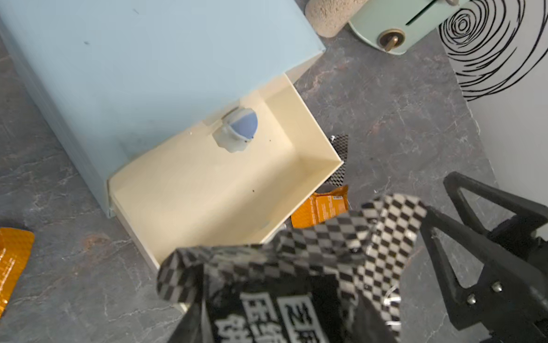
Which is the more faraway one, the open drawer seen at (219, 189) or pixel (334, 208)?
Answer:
pixel (334, 208)
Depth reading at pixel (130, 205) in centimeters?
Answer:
About 24.3 cm.
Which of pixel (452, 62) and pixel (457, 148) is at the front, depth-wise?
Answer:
Pixel (457, 148) is in front.
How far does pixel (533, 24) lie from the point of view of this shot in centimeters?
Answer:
About 51.8 cm from the camera.
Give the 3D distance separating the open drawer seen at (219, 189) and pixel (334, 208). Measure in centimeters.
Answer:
Estimated: 15.7 cm.
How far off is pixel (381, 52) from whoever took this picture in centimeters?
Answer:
It's roughly 51.0 cm from the lens.
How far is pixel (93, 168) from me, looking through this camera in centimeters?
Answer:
16.1 cm.
